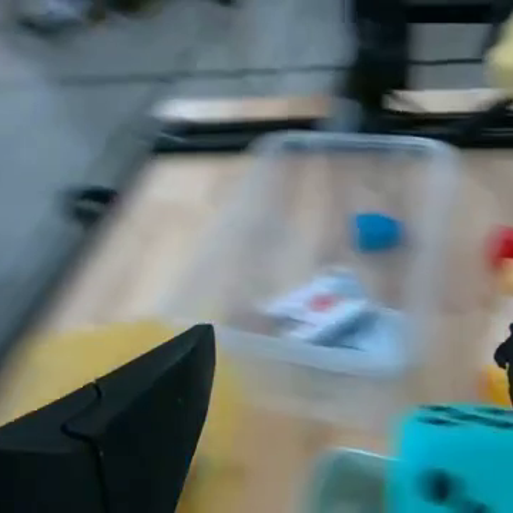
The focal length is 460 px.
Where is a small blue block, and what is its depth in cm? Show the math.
Pixel: (375, 230)
Edge pixels: (352, 232), (403, 232)
Apparent size = 403 - 352 = 51 px
True size: about 6.1 cm
Distance = focal length * true size / apparent size = 460 * 6.1 / 51 = 55.0 cm
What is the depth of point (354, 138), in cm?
68.0
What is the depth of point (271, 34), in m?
2.989
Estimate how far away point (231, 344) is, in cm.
48.1
